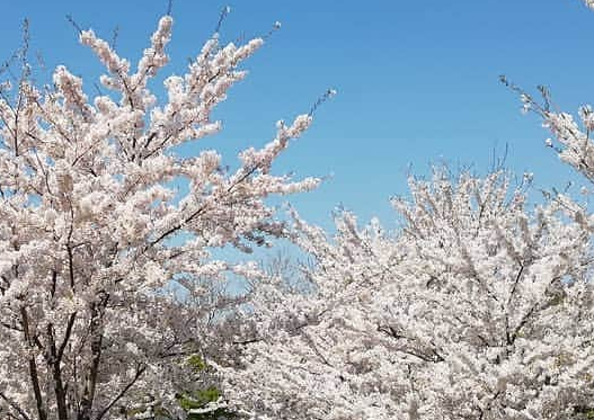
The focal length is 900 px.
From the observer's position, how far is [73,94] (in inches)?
604

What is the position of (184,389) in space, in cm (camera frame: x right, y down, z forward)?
(-212, 337, 1683)

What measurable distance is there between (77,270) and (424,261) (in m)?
6.14

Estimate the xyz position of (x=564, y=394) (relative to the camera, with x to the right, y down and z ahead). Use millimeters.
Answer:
(4192, 2905, 14014)

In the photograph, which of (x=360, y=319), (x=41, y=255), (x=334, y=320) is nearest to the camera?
(x=41, y=255)

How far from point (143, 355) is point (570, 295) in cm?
736

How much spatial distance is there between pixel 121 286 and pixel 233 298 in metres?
3.01

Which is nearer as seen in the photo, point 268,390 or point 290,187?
point 290,187

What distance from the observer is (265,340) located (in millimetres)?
26736

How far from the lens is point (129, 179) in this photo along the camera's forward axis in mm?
14632

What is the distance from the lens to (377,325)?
1759 cm

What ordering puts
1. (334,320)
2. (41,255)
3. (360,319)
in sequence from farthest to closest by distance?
1. (334,320)
2. (360,319)
3. (41,255)

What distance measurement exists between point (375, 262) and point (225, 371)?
4577 millimetres

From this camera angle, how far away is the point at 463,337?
50.3ft

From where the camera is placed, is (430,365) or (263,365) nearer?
(430,365)

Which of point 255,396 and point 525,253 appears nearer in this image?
point 525,253

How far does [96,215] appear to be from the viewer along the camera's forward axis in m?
13.4

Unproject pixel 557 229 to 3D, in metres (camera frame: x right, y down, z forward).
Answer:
(4.66, 0.35, 16.03)

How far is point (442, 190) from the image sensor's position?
23.1 m

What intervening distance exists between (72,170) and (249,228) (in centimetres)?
326

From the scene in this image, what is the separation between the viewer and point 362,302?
69.8 feet

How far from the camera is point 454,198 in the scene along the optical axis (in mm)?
22935

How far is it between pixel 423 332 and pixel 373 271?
594 cm
